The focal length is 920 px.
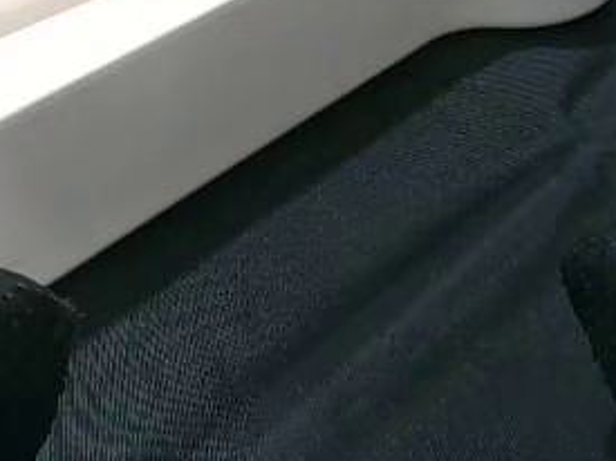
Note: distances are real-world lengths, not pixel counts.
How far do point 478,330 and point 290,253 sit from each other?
1.33 inches

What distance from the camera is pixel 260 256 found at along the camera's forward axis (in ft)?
0.503

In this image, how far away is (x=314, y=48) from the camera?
0.548ft

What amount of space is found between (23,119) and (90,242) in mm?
31

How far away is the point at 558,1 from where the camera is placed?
199mm

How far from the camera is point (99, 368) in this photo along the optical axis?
0.137 meters

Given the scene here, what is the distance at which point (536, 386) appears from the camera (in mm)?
134

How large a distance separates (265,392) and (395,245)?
3.6 cm

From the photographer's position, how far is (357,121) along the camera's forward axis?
0.179m

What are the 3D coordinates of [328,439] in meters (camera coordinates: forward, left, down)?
(0.129, -0.003, 0.030)

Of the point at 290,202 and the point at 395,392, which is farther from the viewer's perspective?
the point at 290,202

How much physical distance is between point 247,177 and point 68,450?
62 millimetres

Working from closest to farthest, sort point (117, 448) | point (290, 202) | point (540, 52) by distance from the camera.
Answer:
point (117, 448) → point (290, 202) → point (540, 52)

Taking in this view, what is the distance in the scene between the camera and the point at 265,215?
160 millimetres

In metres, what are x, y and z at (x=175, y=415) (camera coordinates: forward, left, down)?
(0.132, 0.020, 0.027)

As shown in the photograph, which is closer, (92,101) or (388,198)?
(92,101)

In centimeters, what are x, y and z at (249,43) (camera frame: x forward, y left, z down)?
(15.2, 1.0, -3.2)

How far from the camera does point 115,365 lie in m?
0.138

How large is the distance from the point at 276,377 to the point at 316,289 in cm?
1.8

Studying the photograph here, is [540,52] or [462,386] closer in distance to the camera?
[462,386]

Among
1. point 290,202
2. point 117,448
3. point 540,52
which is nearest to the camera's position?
point 117,448

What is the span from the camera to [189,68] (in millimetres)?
144

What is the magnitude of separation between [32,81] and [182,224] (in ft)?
0.133
